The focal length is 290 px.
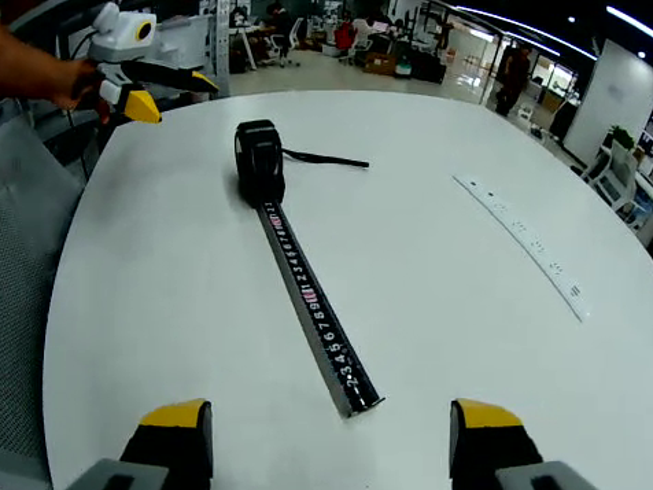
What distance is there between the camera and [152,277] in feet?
0.78

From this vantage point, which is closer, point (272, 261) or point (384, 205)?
point (272, 261)

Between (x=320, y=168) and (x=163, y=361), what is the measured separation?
12.07 inches

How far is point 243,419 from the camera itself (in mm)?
167

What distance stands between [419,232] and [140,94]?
1.093 feet

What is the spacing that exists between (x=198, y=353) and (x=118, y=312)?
0.09 m

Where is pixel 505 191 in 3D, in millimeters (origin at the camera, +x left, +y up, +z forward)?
(-307, 99, 428)

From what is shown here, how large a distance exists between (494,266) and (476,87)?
568.9cm

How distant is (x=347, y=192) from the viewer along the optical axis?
0.36m

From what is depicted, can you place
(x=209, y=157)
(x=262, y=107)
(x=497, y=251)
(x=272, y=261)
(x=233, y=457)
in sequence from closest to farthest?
(x=233, y=457) < (x=272, y=261) < (x=497, y=251) < (x=209, y=157) < (x=262, y=107)

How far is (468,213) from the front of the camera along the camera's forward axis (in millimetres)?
361

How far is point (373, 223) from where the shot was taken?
320mm

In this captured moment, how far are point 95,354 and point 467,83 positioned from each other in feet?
20.01

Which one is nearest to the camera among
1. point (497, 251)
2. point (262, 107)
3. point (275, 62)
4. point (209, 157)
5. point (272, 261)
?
point (272, 261)

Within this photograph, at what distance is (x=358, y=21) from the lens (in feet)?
11.95

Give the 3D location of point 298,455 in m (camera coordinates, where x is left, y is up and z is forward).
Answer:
(0.020, -0.137, 0.154)

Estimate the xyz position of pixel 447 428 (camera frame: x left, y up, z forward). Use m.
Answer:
(-0.090, -0.135, 0.170)

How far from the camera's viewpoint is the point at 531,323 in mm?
244

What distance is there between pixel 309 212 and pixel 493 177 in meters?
0.36

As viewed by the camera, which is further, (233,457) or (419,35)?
(419,35)

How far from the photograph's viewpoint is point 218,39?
0.83 metres

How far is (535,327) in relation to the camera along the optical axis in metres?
0.24

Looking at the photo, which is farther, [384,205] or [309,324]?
[384,205]
